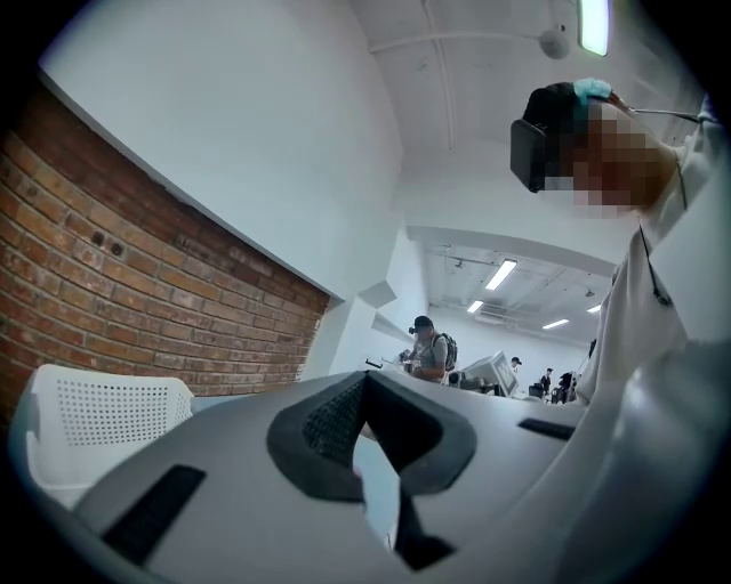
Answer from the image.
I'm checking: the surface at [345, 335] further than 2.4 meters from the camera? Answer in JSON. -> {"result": false}
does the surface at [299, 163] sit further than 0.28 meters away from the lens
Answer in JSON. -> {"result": true}
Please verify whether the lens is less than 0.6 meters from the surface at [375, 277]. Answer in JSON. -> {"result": false}
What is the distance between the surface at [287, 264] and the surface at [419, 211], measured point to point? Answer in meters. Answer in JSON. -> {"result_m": 1.071}
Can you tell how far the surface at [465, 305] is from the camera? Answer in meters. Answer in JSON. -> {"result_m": 4.731}
